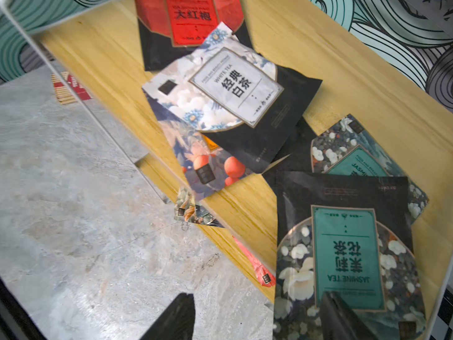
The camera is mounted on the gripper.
Input: Need the vertical delta between the gripper's pointing axis and the teal jasmine tea bag at pixel (344, 236) in end-effector coordinates.
Output: Up by 0.6 centimetres.
Input: Estimate the left/right move needed to align the gripper with the teal jasmine tea bag at pixel (344, 236).
Output: Right by 5.3 centimetres.
Input: if the hand moves 2 centimetres straight ahead, does it still fall short of the teal jasmine tea bag at pixel (344, 236)
Output: Yes.
